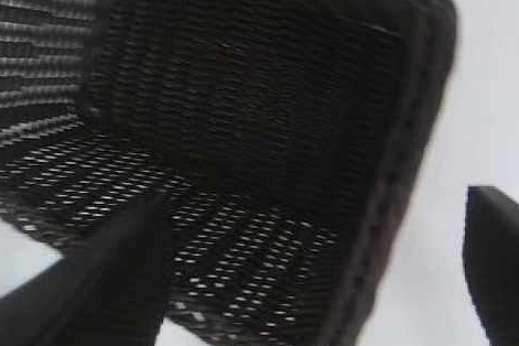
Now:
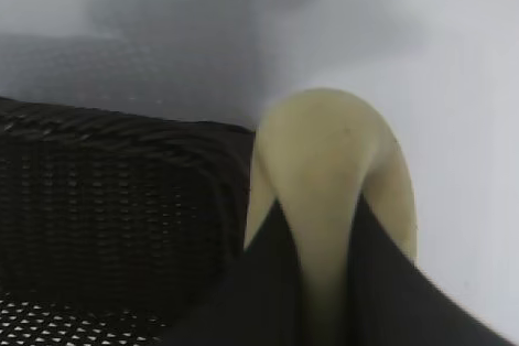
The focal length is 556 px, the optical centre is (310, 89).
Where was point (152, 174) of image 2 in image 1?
[286, 51]
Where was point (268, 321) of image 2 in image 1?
on the gripper
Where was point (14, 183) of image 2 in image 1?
[142, 31]
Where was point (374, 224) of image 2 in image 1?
on the gripper
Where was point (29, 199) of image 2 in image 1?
[152, 50]
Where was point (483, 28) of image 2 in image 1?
out of view
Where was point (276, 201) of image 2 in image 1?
on the gripper
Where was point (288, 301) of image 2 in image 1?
on the gripper
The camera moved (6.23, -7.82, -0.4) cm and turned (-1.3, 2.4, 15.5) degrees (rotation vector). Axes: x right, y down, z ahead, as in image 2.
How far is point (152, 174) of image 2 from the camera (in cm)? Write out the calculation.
Same point in image 1: (286, 51)
Lens distortion: small
Without the rotation = (286, 51) rotated by (1.3, -2.4, -15.5) degrees = (252, 49)
Shift in y = 49 − 174 = -125 px
Pixels from centre = 49 − 89 = -40 px
Depth = (focal length × move down − pixels from centre × move ahead) / shift = (556 × (-7.82) − (-40) × (-0.4)) / (-125) = (-4347.92 − 16) / (-125) = -4363.92 / (-125) = 34.9 cm
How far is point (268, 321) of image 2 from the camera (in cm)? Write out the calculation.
Same point in image 1: it moves with the camera, so can't triangulate
Depth by eye ≈ 7.0 cm
